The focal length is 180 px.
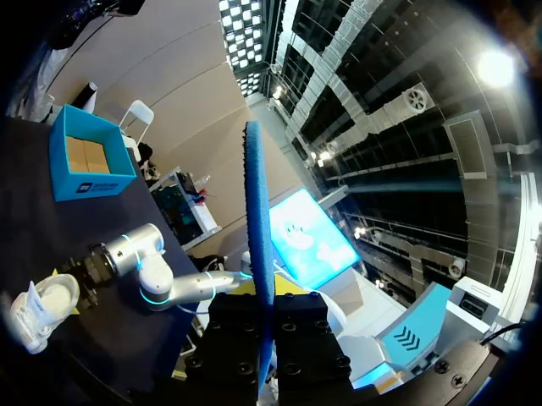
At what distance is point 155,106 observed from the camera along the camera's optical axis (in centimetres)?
177.2

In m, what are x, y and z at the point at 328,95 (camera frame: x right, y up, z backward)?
(1.953, 3.724, -4.864)

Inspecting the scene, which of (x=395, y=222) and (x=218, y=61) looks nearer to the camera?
(x=218, y=61)

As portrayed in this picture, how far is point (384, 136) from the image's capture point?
169.45 inches

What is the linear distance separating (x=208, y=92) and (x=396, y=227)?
725.1cm

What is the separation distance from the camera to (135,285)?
458mm

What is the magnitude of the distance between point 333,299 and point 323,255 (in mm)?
1047

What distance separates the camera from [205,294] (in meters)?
0.504

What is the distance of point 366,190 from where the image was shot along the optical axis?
5.916m

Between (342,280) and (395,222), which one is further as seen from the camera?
(395,222)

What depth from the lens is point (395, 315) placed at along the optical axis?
185.3cm

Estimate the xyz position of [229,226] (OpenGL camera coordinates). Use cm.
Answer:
(-50.7, -24.5, -226.7)

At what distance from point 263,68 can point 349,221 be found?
26.360 ft

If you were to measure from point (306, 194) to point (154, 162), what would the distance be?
2.380 meters

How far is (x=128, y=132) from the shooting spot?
6.116 ft

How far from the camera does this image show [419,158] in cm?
347.7

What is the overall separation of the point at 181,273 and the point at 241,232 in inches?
57.76

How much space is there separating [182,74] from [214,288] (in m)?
2.416

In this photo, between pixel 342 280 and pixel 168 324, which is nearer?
pixel 168 324

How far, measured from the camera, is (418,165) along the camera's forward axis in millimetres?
3681

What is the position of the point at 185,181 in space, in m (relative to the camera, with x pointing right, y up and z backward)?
(-0.850, 0.264, -1.678)

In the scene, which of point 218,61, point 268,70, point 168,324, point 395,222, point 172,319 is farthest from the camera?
point 268,70

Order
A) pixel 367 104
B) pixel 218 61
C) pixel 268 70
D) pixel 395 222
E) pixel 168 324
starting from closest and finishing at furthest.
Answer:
1. pixel 168 324
2. pixel 218 61
3. pixel 367 104
4. pixel 395 222
5. pixel 268 70
